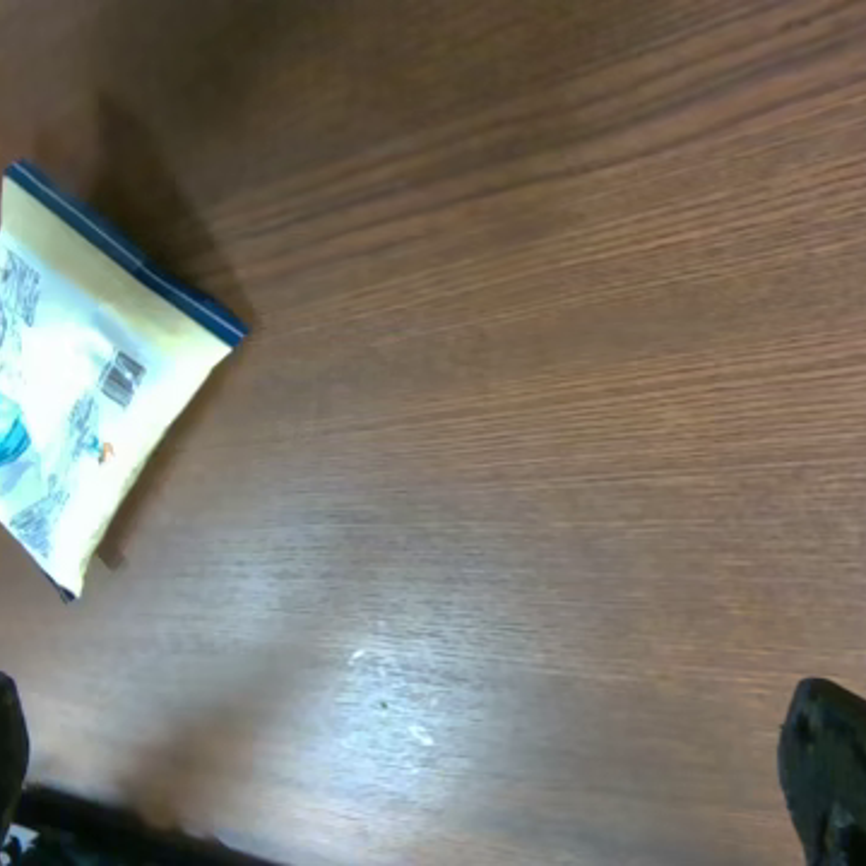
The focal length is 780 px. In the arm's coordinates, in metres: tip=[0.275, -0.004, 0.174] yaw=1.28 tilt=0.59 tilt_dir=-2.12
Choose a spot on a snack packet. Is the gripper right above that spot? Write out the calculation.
Snack packet: pixel (114, 337)
Where the gripper would land: (725, 405)
Offset right in the picture ≈ -0.266 m
Offset up in the picture ≈ -0.003 m
Picture right, in the arm's axes = (cos(yaw), sin(yaw)) = (cos(1.28), sin(1.28)) = (0.287, 0.958)
Picture up, in the arm's axes = (-sin(yaw), cos(yaw)) = (-0.958, 0.287)
Move = offset right × picture right + offset up × picture up = -0.266 × (0.287, 0.958) + (-0.003) × (-0.958, 0.287) = (-0.073, -0.256) m
Target = tip + move = (0.275, -0.004) + (-0.073, -0.256) = (0.202, -0.260) m
Length of the move = √((-0.073)² + (-0.256)²) = 0.266 m
Lined up (within 0.02 m)? 0.266 ≥ 0.02, so no
